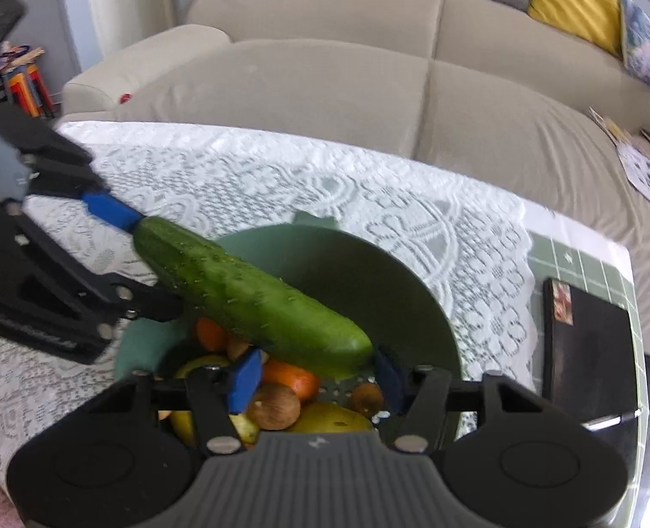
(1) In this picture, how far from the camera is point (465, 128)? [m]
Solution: It's roughly 0.504 metres from the lens.
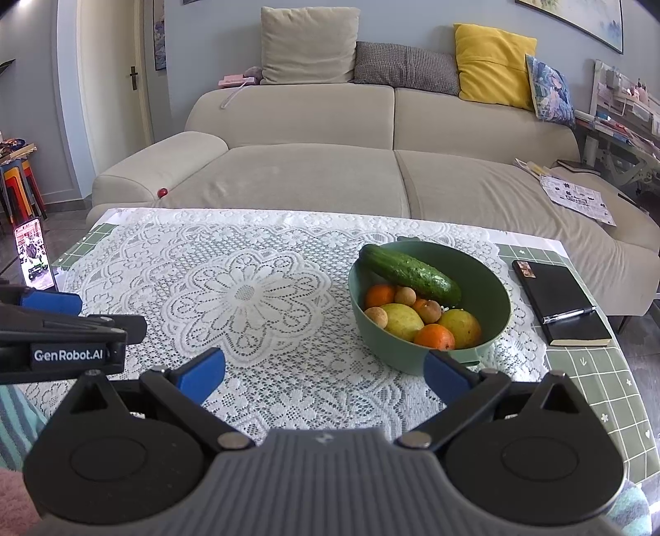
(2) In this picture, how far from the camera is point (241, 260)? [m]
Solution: It's roughly 0.537 metres from the lens.
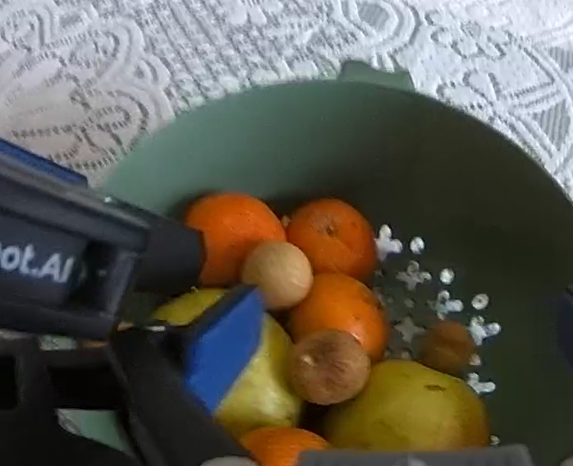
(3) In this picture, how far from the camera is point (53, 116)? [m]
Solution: It's roughly 0.357 metres from the lens.
